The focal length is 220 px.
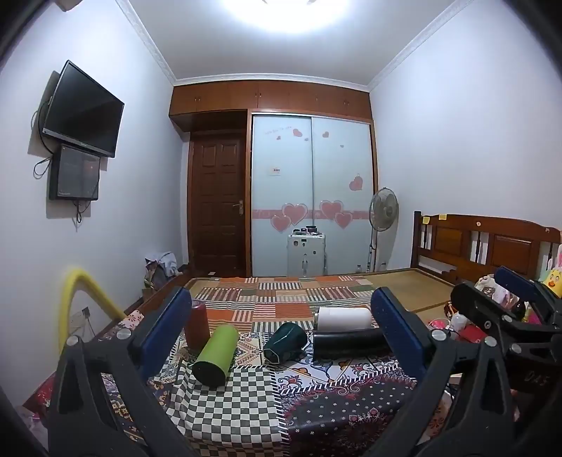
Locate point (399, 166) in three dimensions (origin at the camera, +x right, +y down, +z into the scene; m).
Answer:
(1.190, -0.604, 1.892)

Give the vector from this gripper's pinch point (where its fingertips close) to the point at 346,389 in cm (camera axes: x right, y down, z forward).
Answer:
(11.5, 25.3, 15.6)

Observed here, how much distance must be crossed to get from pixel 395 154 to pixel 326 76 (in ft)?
4.197

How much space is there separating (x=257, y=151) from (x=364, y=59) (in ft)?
5.307

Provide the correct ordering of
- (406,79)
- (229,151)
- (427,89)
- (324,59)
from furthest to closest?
1. (229,151)
2. (324,59)
3. (406,79)
4. (427,89)

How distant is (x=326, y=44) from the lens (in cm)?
151.9

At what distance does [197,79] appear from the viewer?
6.754ft

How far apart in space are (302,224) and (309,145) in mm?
897

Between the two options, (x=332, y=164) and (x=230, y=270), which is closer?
(x=332, y=164)

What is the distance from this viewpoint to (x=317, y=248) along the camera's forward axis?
1978 mm

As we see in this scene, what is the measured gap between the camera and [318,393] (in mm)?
287

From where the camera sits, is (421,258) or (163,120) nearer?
(421,258)

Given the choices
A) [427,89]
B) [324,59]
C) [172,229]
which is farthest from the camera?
[172,229]

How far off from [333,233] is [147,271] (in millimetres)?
1995

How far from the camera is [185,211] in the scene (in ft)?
9.121

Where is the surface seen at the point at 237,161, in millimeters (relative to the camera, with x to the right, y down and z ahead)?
(-601, -878, 2818)

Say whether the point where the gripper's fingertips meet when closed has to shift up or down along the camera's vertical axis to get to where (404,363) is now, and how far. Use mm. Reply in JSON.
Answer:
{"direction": "down", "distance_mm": 24}

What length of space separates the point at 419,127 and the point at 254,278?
1886 millimetres

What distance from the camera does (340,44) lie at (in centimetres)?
148.9

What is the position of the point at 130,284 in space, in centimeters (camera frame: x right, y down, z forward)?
(-126.3, 48.9, 143.3)

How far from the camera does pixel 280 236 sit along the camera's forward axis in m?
2.349

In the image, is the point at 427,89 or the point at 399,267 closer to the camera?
the point at 427,89

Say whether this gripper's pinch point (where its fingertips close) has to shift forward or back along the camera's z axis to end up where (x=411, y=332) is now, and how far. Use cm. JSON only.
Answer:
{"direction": "back", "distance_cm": 6.0}

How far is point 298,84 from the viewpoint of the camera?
2209mm

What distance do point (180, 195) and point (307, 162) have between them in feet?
5.787

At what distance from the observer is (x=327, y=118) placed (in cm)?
228.3

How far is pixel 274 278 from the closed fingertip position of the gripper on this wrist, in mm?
1445
